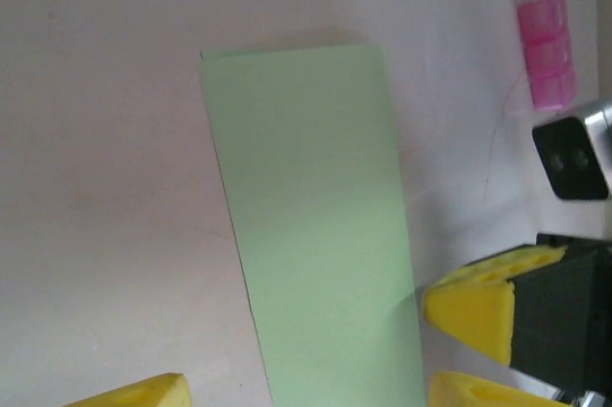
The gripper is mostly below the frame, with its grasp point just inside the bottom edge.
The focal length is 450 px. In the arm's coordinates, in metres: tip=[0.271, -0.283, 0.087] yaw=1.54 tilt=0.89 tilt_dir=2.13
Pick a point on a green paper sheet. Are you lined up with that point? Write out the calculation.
Green paper sheet: at (304, 131)
Where the gripper would land, going straight down: (153, 339)
Error right in the image: about 0.067 m
Error up in the image: about 0.075 m
Image right, in the arm's axes = (cos(yaw), sin(yaw)) = (cos(1.54), sin(1.54)) = (0.031, 1.000)
Image up, in the arm's axes = (-sin(yaw), cos(yaw)) = (-1.000, 0.031)
Move = error right * image right + error up * image up = 0.067 * (0.031, 1.000) + 0.075 * (-1.000, 0.031) = (-0.073, 0.069) m
New position = tip + move = (0.271, -0.283) + (-0.073, 0.069) = (0.198, -0.214) m
Distance to move = sqrt((-0.073)^2 + 0.069^2) = 0.100 m
Lined up (within 0.02 m)? 0.100 >= 0.02, so no
